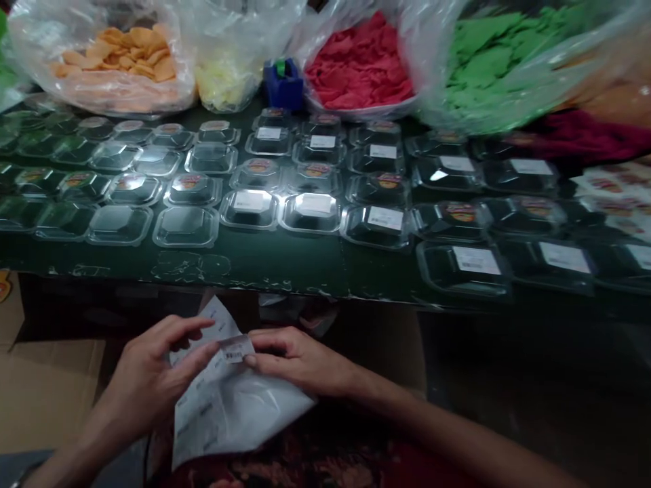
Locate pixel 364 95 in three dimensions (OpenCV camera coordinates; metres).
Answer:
(0.068, -0.384, 0.486)

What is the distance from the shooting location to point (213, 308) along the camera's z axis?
310mm

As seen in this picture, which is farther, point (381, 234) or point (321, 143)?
point (321, 143)

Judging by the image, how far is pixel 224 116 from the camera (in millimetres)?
436

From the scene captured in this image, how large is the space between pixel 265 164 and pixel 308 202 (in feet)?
0.37

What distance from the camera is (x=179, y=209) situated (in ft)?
0.85

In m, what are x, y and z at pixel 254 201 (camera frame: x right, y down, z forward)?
(-0.090, -0.076, 0.277)

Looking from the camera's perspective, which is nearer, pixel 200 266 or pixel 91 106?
pixel 200 266

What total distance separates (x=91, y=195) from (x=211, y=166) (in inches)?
8.07

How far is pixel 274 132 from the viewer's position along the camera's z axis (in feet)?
1.20

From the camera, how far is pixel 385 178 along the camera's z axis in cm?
36.3

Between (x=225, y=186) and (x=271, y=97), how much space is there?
12.30 inches

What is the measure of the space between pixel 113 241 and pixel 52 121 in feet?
1.32

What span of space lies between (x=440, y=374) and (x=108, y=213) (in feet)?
4.36

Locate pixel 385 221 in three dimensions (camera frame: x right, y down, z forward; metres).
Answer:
(0.065, -0.036, 0.317)

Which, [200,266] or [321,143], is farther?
[321,143]

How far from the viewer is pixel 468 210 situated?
0.36m

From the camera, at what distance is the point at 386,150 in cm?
40.0

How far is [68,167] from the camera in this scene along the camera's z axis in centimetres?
23.0

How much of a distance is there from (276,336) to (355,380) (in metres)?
0.08

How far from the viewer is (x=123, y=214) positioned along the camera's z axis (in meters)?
0.23
